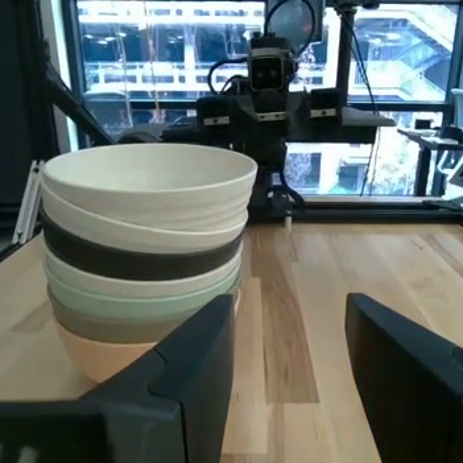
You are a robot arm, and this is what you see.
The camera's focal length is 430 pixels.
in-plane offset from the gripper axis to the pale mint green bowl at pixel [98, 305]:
11.3 cm to the left / 8.4 cm down
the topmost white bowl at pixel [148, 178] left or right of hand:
Left
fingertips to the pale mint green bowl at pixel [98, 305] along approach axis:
15.2 cm
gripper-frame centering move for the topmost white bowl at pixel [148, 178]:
9.9 cm to the left / 2.3 cm down
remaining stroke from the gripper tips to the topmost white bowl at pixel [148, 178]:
25.3 cm
